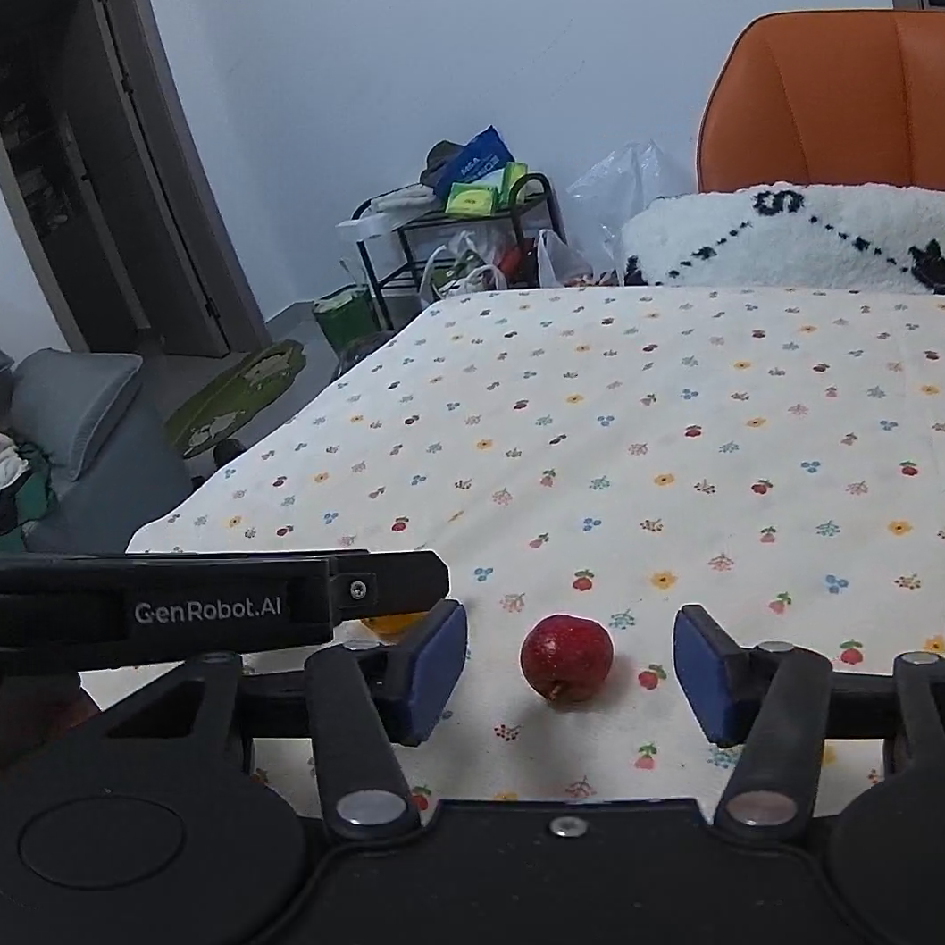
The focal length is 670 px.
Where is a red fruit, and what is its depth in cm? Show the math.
Position in the image: (566, 655)
Endpoints: (520, 658), (613, 658)
Span in the image = 613 - 520 = 93 px
Physical span: about 2.6 cm
Depth = focal length * physical span / span in the image = 670 * 2.6 / 93 = 18.7 cm
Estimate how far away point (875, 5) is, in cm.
116.6
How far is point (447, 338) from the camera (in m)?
0.40
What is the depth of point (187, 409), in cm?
229.8
